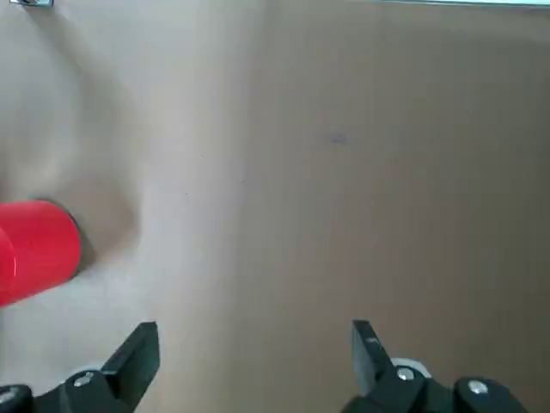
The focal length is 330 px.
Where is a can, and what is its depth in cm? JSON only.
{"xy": [34, 249], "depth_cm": 55.8}
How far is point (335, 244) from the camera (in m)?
0.651
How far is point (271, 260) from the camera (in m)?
0.661
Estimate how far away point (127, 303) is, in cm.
68.6
